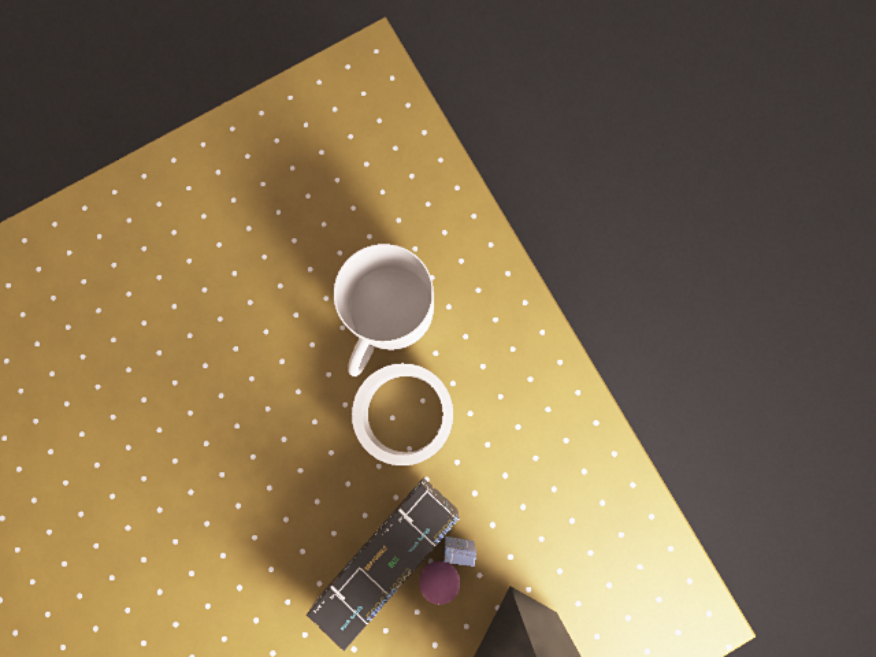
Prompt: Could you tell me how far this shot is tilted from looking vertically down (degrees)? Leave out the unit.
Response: 7

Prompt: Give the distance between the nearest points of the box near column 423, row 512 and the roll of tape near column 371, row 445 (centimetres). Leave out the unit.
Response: 1.8

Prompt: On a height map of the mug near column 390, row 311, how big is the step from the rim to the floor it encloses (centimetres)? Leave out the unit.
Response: 8.4

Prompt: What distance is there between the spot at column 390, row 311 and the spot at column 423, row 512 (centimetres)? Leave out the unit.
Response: 20.4

